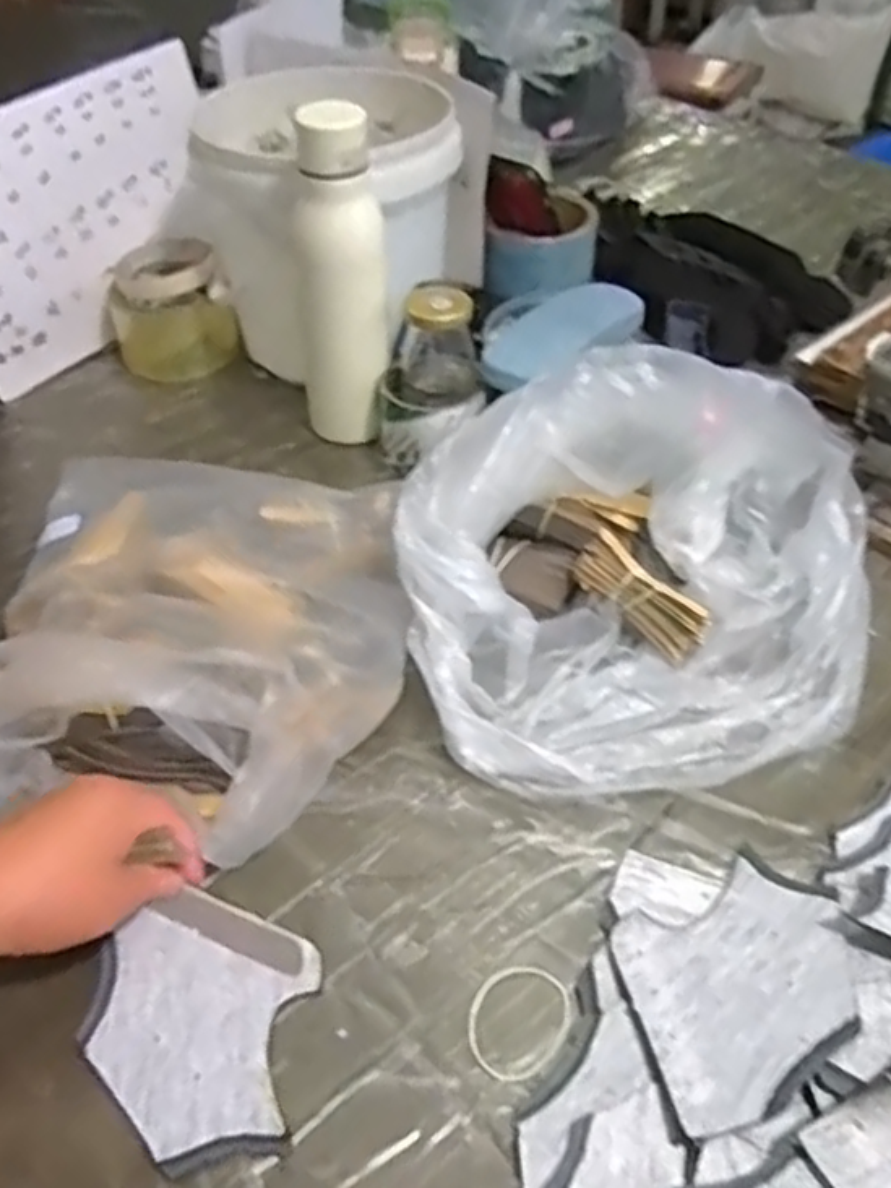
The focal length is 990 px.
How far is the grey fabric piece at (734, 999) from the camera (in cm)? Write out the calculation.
Opposite edges: (623, 910), (713, 1137)
Real span ≈ 11.1 cm
Apparent span = √((713 - 623)² + (1137 - 910)²) = 244 px
Distance = focal length × real span / apparent span = 990 × 11.1 / 244 = 45.0 cm
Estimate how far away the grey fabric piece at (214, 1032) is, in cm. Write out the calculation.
Opposite edges: (191, 887), (189, 1170)
Real span ≈ 12.8 cm
Apparent span = √((191 - 189)² + (1170 - 887)²) = 283 px
Distance = focal length × real span / apparent span = 990 × 12.8 / 283 = 44.8 cm
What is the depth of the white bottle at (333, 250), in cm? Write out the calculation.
Opposite edges: (331, 98), (351, 445)
Real span ≈ 25.6 cm
Apparent span = √((351 - 331)² + (445 - 98)²) = 348 px
Distance = focal length × real span / apparent span = 990 × 25.6 / 348 = 72.8 cm
